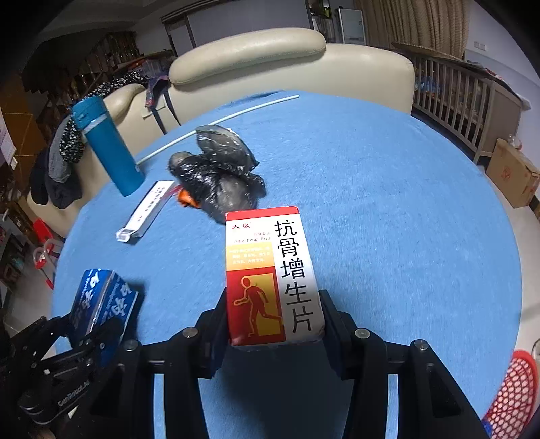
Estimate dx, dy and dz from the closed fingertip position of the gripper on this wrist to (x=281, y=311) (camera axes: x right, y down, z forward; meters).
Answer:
(0.003, -0.001, -0.034)

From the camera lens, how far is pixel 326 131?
339 millimetres

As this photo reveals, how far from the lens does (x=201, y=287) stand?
0.609 ft

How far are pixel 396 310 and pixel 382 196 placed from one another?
0.14 m

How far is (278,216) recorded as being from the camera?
0.13m

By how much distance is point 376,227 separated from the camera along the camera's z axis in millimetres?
192

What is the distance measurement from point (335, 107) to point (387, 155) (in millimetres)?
253

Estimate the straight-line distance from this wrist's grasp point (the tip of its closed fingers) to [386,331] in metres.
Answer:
0.09

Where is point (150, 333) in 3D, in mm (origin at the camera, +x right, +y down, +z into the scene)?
(-119, 93, 161)

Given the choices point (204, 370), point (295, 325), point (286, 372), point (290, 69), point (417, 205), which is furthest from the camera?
point (290, 69)

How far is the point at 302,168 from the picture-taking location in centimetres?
27.4

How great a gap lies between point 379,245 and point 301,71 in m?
0.63

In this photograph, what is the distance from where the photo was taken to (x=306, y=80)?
1.726 feet

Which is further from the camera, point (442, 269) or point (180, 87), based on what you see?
point (180, 87)

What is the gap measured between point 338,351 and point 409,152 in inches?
13.13

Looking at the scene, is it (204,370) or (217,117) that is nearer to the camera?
(204,370)

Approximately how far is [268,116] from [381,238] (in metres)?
0.40

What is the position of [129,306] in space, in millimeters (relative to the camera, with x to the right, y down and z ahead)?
(-141, 67, 161)

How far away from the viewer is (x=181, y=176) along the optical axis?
213mm

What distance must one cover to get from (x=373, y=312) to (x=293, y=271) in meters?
0.09

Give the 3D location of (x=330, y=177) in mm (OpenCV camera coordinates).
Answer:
(73, -77, 251)

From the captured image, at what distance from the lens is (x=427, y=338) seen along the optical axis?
0.382 ft

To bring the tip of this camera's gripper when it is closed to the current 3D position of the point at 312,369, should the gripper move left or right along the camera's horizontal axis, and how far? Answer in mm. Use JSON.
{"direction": "right", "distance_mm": 27}

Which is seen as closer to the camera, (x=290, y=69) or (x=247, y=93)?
(x=290, y=69)

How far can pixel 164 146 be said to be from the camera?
45.0 centimetres

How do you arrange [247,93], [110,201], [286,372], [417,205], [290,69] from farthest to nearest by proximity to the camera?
1. [247,93]
2. [290,69]
3. [110,201]
4. [417,205]
5. [286,372]

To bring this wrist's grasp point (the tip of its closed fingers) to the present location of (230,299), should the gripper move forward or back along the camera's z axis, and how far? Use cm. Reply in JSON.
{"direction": "back", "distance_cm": 3.1}
